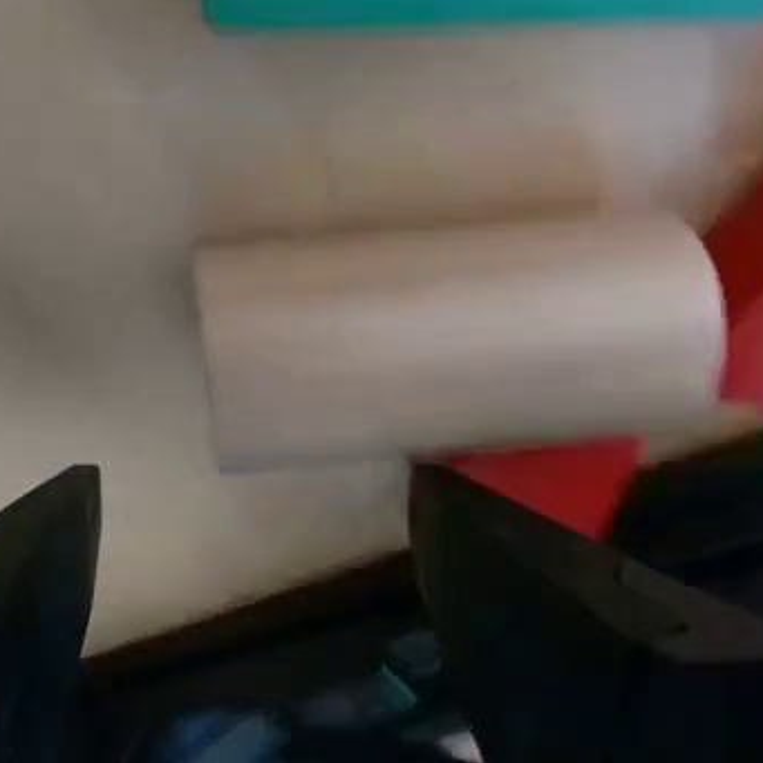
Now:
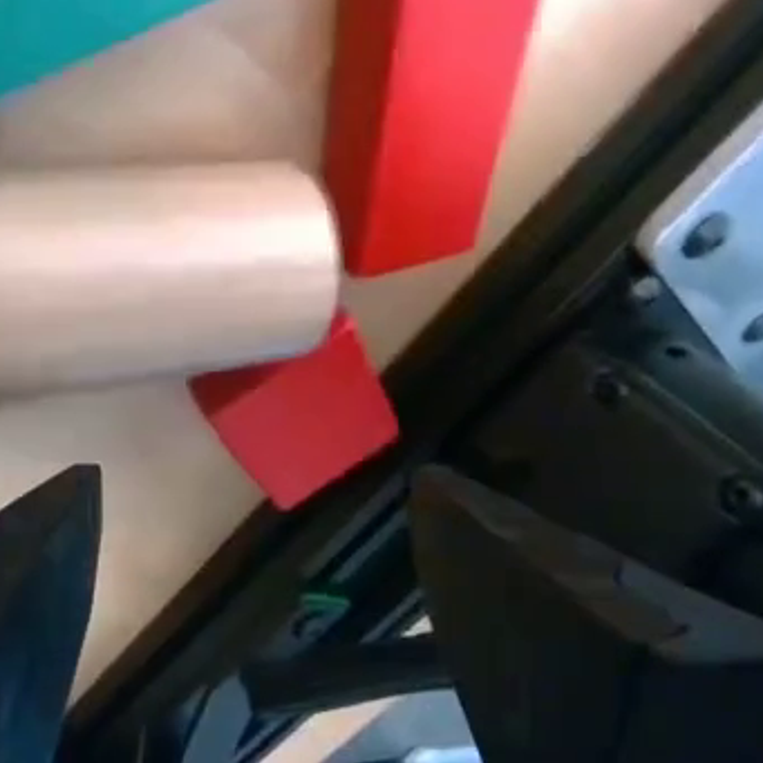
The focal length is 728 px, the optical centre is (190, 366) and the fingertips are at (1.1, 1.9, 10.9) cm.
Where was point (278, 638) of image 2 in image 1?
[327, 698]
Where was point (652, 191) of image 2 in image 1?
out of view
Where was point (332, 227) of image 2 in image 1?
[723, 320]
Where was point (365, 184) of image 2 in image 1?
[755, 299]
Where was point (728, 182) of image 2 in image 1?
out of view
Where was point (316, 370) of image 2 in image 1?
[571, 462]
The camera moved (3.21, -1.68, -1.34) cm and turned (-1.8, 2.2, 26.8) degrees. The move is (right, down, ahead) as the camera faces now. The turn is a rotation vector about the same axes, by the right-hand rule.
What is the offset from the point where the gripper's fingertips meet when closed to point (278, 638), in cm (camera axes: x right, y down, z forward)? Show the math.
In image 1: (327, 698)
Lens distortion: small
Without the rotation = (327, 698) rotated by (1.8, -2.2, -26.8) degrees = (424, 580)
Parallax in x = 424 - 278 = 146 px
Pixels from centre = 424 - 190 = 234 px
Depth = (focal length * move right - pixels from centre * move ahead) / parallax = (728 * 3.21 - 234 * (-1.34)) / 146 = (2336.88 - (-313.56)) / 146 = 2650.44 / 146 = 18.2 cm
Right of the camera = (x - centre x) * depth / focal length = (278 - 190) * 18.2 / 728 = 2.2 cm
Down from the camera = (y - centre y) * depth / focal length = (638 - 366) * 18.2 / 728 = 6.8 cm
From the fingertips = (right, down, depth) - fingertips = (2.2, 6.8, 18.2) - (1.1, 1.9, 10.9) = (1.1, 4.9, 7.3) cm
Would the fingertips close on that exact spot? no
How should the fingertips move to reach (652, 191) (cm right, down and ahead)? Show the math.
In image 1: out of view, so can't triangulate
Depth ~ 13.8 cm
Right of the camera ~ 8.9 cm
Down from the camera ~ -3.4 cm
From the fingertips = (right, down, depth) - fingertips = (8.9, -3.4, 13.8) - (1.1, 1.9, 10.9) = (7.8, -5.3, 2.9) cm
Would the fingertips close on that exact spot? no
